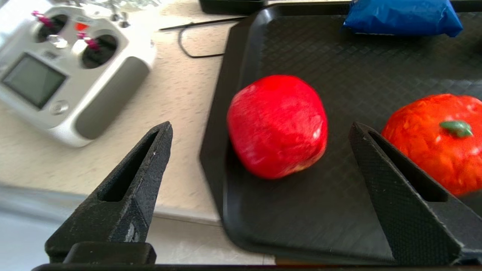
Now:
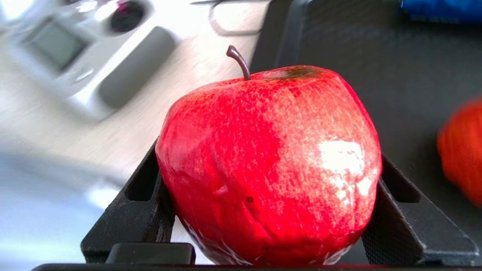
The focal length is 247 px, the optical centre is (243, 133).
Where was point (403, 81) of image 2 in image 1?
[352, 90]
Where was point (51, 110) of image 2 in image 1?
[33, 142]
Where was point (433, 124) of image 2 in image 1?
[378, 125]
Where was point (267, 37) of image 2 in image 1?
[229, 60]
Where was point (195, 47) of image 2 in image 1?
[167, 72]
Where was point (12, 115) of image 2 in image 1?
out of view
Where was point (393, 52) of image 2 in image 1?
[342, 64]
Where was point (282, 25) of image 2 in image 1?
[243, 48]
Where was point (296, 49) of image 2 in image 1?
[258, 68]
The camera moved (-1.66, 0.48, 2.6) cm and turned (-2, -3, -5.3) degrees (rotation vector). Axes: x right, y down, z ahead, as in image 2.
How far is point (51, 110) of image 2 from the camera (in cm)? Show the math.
Match in image 1: (33, 142)
Lens distortion: small
Corrected for the turn = (33, 142) rotated by (2, 3, 5.3) degrees = (55, 115)
Disparity in y = 115 − 110 = 5 px, too small to triangulate
Depth by eye ≈ 29.8 cm
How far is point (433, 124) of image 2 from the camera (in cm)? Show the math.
Match in image 1: (378, 125)
Lens distortion: small
Corrected for the turn = (378, 125) rotated by (2, 3, 5.3) degrees = (396, 130)
Disparity in x = 396 − 433 = -37 px
Pixels from centre = 396 − 243 = 153 px
Depth = (focal length × move right − pixels from centre × move ahead) ÷ disparity = (247 × (-1.66) − 153 × 2.6) ÷ (-37) = (-410.02 − 397.8) ÷ (-37) = -807.82 ÷ (-37) = 21.8 cm
